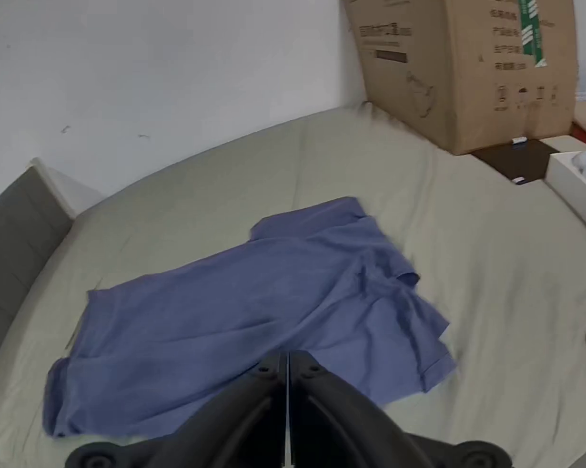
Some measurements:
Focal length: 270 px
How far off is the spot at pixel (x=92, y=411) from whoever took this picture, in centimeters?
29.1 cm
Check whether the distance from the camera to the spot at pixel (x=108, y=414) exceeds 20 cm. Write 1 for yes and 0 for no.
1
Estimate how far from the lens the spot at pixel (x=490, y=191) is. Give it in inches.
16.9 in
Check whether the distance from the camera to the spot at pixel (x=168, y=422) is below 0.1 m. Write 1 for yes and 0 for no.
0
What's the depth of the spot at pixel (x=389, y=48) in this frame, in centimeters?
64.7 cm
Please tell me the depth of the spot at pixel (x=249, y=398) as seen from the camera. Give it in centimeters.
7.2 cm
